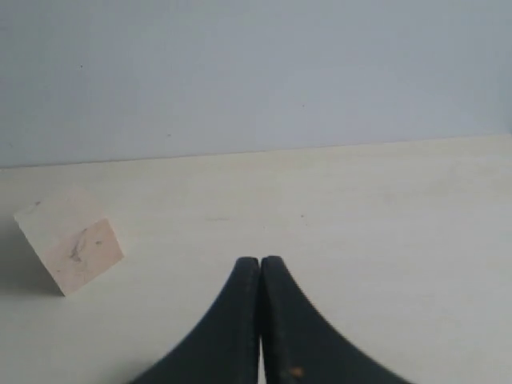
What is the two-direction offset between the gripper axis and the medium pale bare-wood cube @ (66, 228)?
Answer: To center the medium pale bare-wood cube @ (66, 228) on the tool axis, the gripper moves 0.21 meters left and 0.14 meters down.
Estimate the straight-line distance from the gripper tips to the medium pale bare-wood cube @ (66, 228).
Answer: About 0.39 meters from the medium pale bare-wood cube @ (66, 228).
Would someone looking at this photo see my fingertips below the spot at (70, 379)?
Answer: No.
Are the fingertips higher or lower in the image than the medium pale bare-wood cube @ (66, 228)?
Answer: The fingertips are lower in the image.
